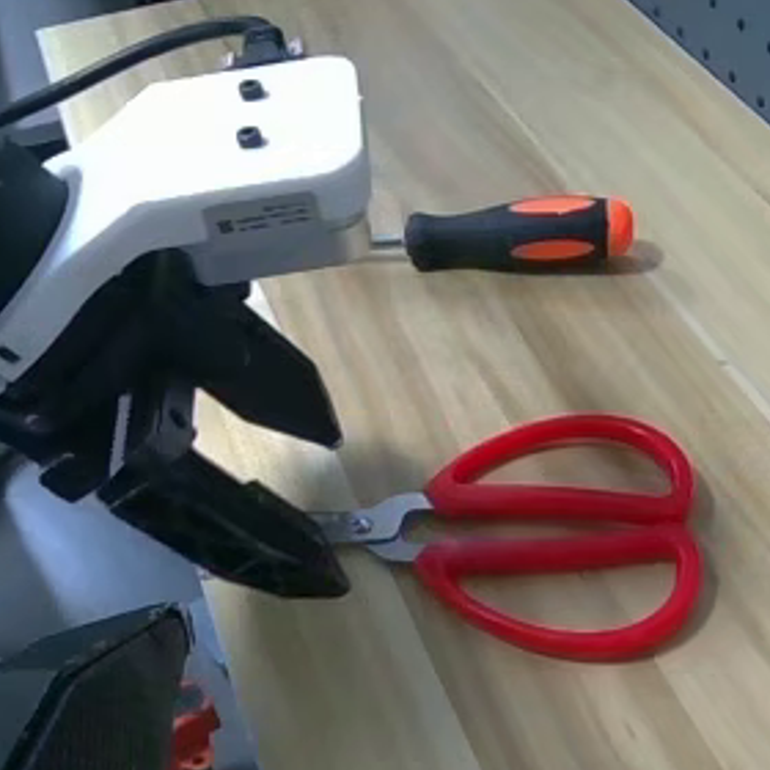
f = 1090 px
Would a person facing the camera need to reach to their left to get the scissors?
Yes
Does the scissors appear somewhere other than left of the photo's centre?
Yes
